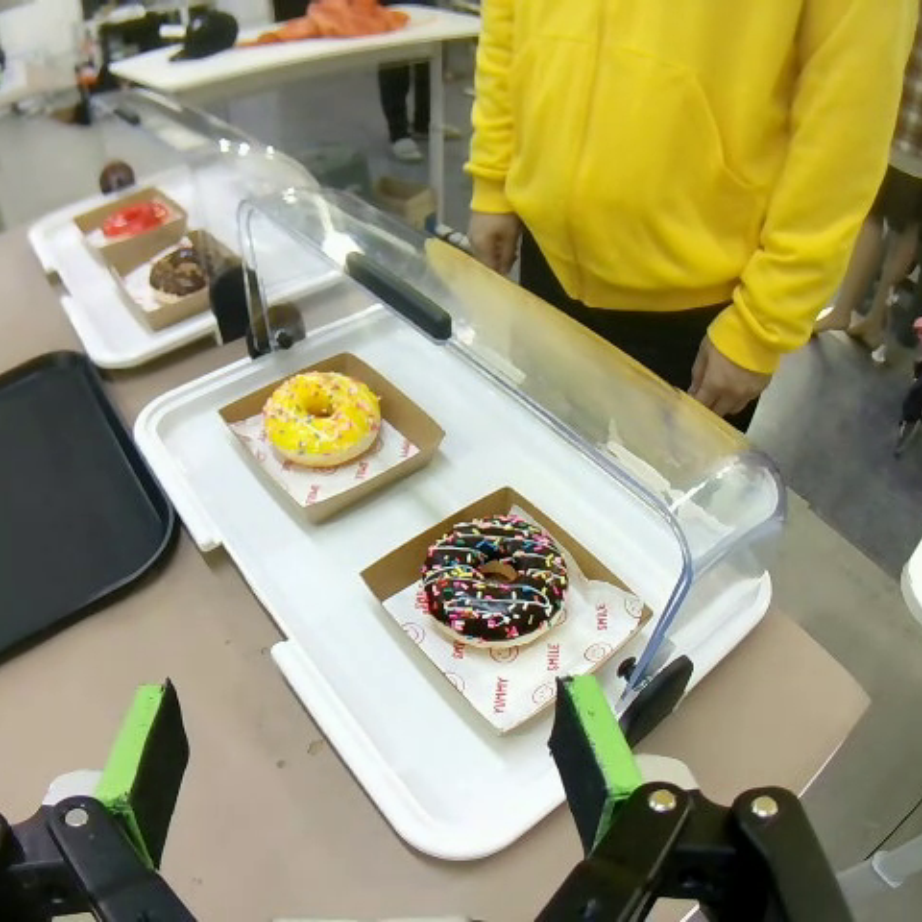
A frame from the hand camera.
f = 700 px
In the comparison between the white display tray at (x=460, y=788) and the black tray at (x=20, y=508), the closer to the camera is the white display tray.
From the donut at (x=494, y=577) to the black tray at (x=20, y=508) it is 412 mm.
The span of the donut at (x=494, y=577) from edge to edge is 90 mm.
